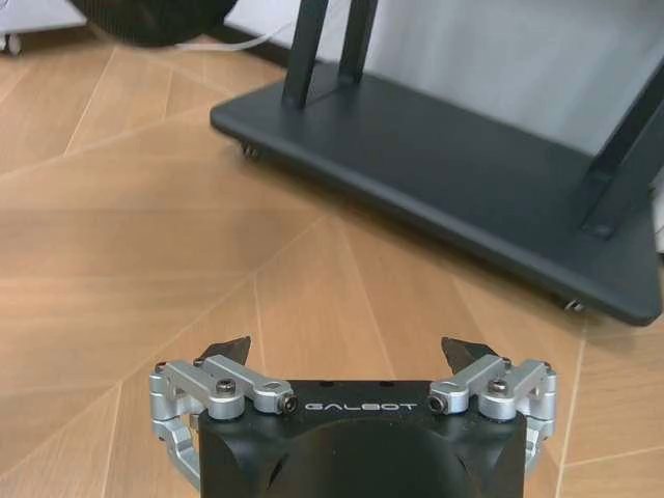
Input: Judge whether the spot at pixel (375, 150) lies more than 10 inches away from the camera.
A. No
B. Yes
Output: B.
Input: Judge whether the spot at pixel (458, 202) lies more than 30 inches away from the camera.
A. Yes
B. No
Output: B.
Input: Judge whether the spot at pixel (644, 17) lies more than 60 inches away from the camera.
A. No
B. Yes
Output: A.
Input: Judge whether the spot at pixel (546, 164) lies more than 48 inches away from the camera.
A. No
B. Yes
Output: A.
